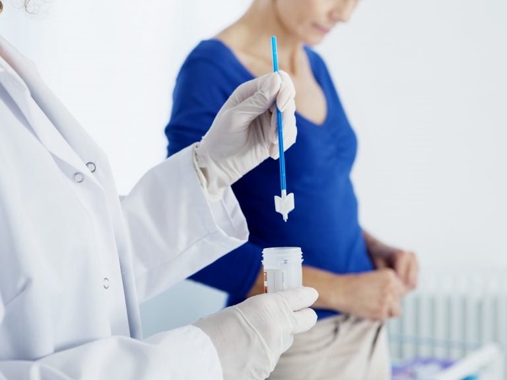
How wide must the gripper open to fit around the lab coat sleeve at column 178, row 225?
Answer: 162 mm.
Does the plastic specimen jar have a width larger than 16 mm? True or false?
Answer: True.
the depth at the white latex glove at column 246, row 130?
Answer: 924 mm.
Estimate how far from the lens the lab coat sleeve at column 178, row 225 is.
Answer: 911 mm.
